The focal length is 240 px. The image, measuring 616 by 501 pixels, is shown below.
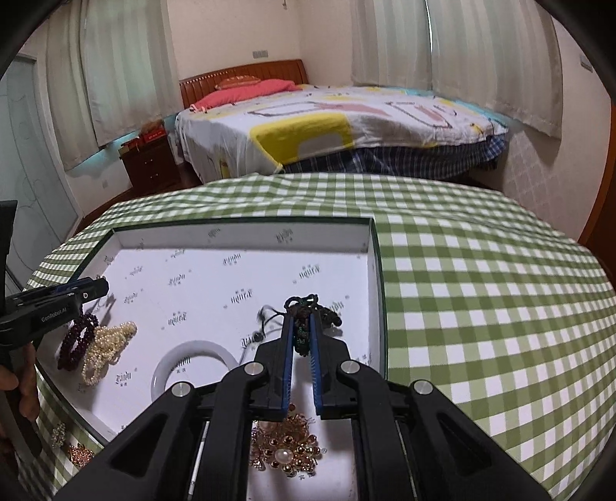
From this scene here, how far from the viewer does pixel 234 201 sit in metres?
0.33

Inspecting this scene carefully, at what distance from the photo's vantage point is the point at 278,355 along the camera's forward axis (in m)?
0.08

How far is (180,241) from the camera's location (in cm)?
23.9

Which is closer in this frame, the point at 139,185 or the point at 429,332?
the point at 429,332

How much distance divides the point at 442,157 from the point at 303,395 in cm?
84.7

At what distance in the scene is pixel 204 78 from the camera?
1.62 m

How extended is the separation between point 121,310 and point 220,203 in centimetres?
20.4

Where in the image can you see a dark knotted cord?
(304, 308)

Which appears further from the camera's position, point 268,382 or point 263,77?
point 263,77

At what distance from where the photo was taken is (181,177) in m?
1.89

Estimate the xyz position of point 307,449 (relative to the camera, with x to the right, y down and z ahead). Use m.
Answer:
(0.003, 0.092, 0.091)

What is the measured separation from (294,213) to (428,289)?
0.487ft

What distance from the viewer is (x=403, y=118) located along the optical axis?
21.55 inches

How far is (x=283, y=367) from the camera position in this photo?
0.08 meters

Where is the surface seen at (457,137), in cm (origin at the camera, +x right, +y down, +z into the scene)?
(58.9, -47.6, 64.1)

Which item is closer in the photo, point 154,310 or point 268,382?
point 268,382

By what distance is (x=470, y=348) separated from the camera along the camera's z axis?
127 millimetres

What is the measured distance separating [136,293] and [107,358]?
3.18 inches
